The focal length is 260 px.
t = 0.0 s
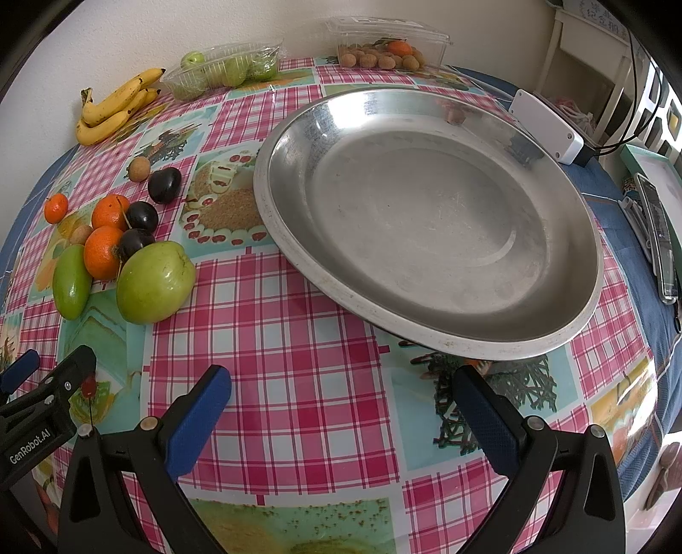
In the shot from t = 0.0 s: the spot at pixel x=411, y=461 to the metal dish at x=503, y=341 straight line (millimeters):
62
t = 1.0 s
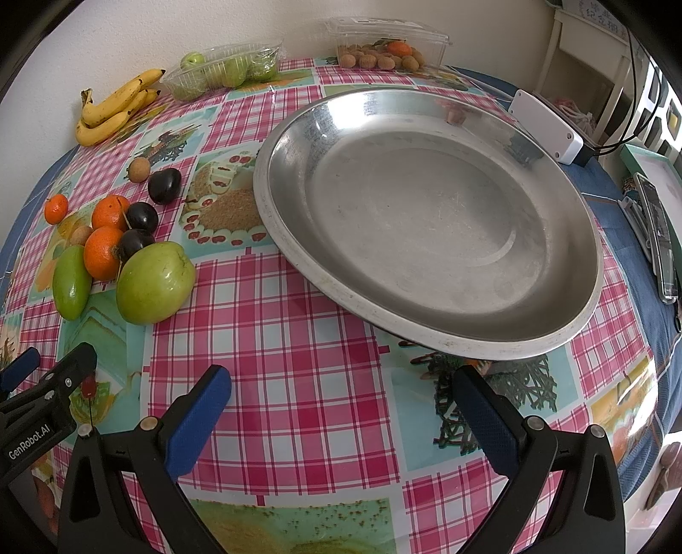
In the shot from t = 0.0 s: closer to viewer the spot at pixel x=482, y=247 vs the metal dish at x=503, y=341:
metal dish at x=503, y=341
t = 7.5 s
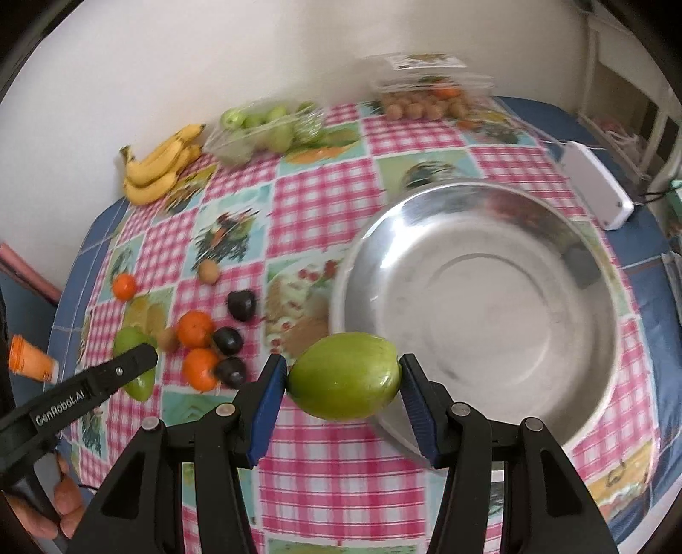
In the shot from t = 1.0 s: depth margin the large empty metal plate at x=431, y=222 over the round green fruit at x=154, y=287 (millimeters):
50
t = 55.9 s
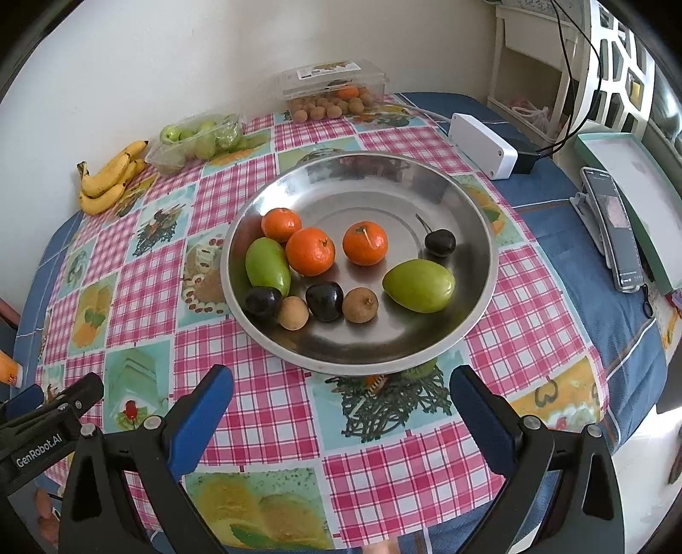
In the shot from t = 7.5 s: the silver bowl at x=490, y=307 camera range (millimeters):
178
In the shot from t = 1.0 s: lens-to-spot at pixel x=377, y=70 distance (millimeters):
283
